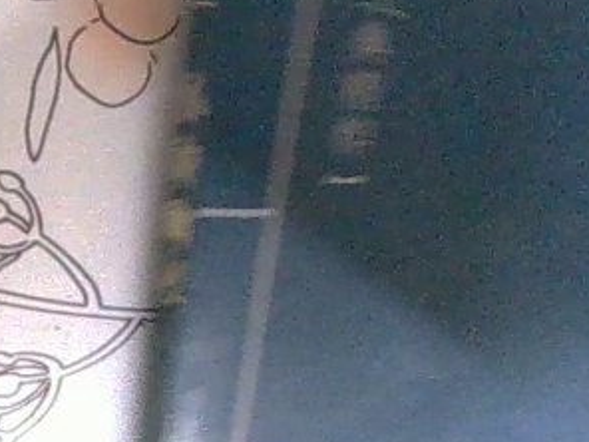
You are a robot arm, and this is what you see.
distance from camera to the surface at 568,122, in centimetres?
9.8 cm
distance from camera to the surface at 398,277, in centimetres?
9.8 cm
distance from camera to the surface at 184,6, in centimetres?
8.2 cm
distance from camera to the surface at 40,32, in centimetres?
7.5 cm
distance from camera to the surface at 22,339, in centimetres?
8.6 cm
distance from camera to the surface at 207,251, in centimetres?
8.8 cm
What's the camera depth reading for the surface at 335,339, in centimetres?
9.8 cm
